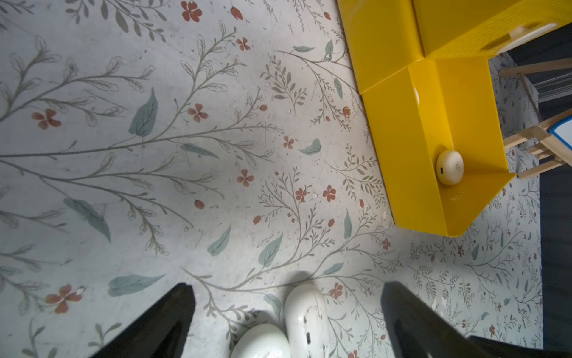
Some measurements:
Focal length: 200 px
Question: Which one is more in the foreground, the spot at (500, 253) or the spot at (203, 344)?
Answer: The spot at (203, 344) is nearer the lens.

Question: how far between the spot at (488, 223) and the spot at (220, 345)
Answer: Estimated: 48.0 cm.

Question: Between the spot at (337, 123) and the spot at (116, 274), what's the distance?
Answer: I get 22.7 cm.

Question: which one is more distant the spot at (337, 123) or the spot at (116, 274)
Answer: The spot at (337, 123) is the more distant one.

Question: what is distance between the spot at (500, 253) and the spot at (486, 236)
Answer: Somewhere around 6.2 cm.

